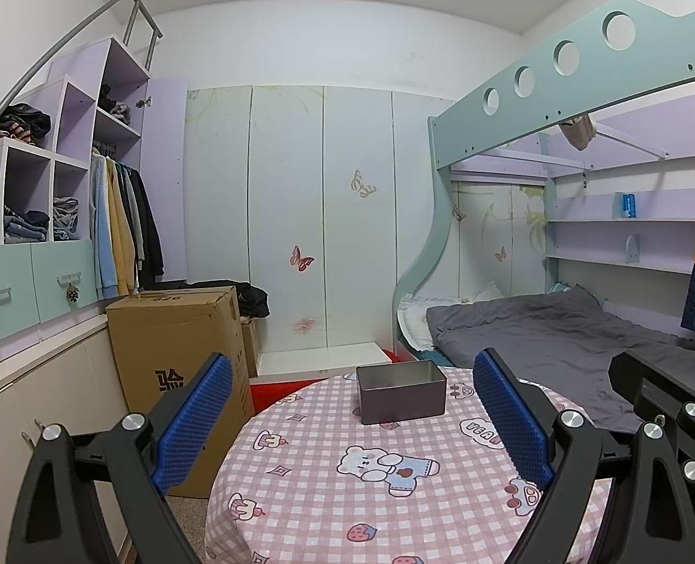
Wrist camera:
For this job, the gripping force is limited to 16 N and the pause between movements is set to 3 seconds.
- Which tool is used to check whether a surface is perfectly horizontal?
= A spirit level.
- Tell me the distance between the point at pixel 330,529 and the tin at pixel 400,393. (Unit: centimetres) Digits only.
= 25.3
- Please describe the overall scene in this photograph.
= The photograph shows a bedroom with a round table in the foreground, covered by a checked cloth with cartoon designs and holding a rectangular grey container. A bed with dark grey bedding lies on the right beneath a pale green and lilac frame, while open shelves of clothes and a large cardboard box are on the left. Dark gripper fingers with blue pads appear at the lower edges of the view.
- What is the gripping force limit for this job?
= The gripping force limit for this job is 16 N.
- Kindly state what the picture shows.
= The picture shows a bedroom viewed from between gripper fingers, with a cloth-covered table in front, a bed to the right and clothes storage to the left.
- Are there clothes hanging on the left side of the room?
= Yes, several garments are hanging beside the shelves on the left.
